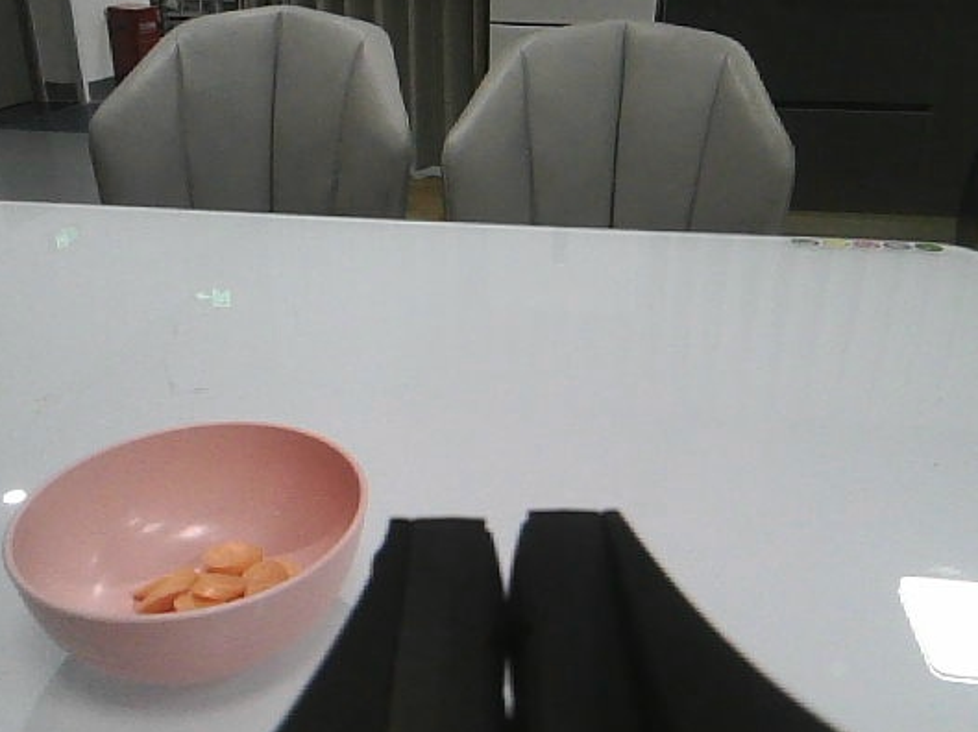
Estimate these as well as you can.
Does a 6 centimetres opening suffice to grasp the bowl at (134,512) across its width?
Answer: no
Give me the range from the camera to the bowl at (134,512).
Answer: The depth is 40.6 centimetres.
